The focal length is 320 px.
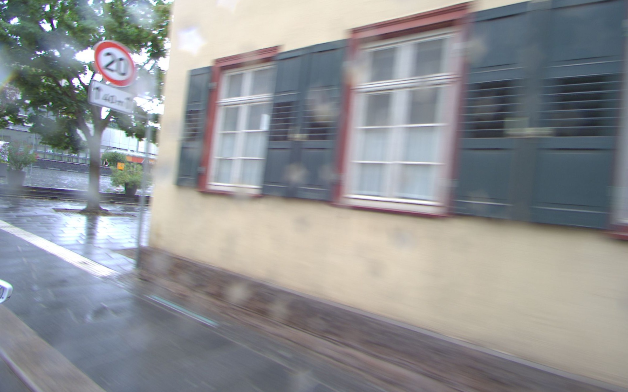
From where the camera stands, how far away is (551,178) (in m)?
2.11

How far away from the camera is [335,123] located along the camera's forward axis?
303cm

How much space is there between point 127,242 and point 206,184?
393 centimetres

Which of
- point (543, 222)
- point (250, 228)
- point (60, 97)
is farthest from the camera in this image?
point (60, 97)

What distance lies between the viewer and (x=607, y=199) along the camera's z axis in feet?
6.46

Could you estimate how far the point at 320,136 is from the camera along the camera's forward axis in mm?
3104

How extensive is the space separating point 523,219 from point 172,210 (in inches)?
156

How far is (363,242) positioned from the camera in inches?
113

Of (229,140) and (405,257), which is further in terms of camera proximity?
(229,140)

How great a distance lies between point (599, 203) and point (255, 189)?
2995 millimetres

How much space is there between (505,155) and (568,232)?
63cm

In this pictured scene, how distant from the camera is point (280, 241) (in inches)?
132

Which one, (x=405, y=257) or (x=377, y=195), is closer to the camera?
(x=405, y=257)

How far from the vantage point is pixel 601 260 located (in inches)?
80.0

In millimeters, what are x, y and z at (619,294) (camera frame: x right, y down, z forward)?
(1851, 527, 1962)

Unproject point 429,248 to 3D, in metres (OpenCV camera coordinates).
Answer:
(0.90, 0.33, 2.55)

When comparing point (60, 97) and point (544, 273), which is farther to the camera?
point (60, 97)

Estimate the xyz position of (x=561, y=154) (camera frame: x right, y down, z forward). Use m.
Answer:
(1.61, -0.32, 2.11)

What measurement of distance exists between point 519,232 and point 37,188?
16.7m

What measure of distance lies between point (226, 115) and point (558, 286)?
3.85 metres

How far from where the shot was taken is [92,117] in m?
10.8

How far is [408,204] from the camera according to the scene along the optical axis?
110 inches

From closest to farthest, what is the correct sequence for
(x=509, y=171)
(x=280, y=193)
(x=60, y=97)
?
(x=509, y=171) → (x=280, y=193) → (x=60, y=97)
